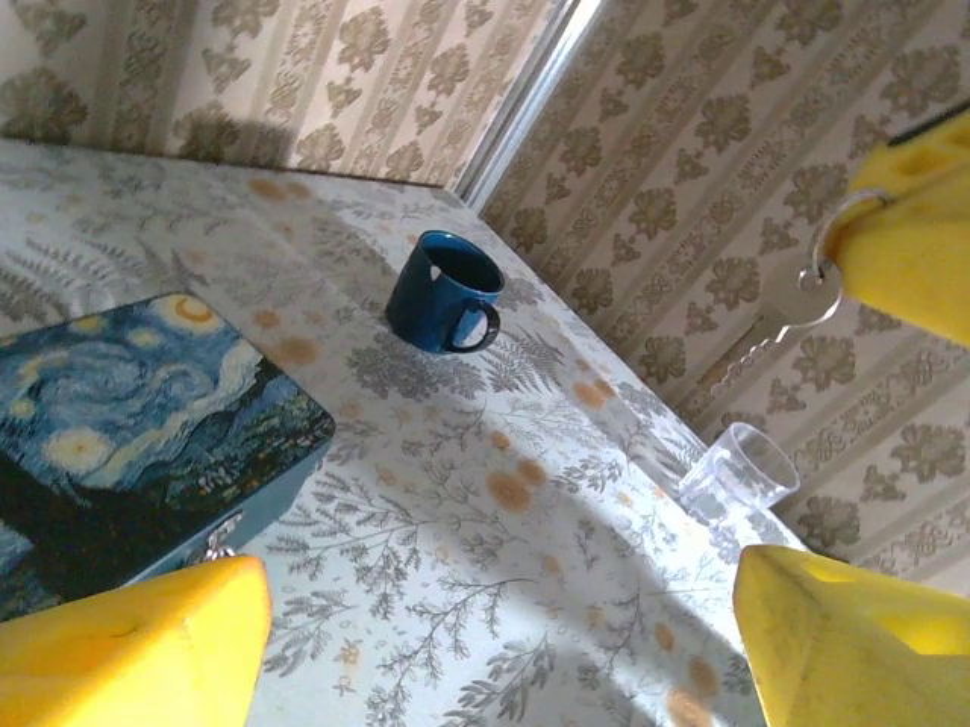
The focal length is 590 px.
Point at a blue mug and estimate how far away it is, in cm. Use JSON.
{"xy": [443, 291], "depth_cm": 51.1}
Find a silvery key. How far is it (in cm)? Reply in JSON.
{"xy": [787, 311], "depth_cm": 13.5}
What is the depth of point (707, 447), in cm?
72.3
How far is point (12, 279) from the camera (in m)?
0.38
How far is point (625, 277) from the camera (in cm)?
81.9
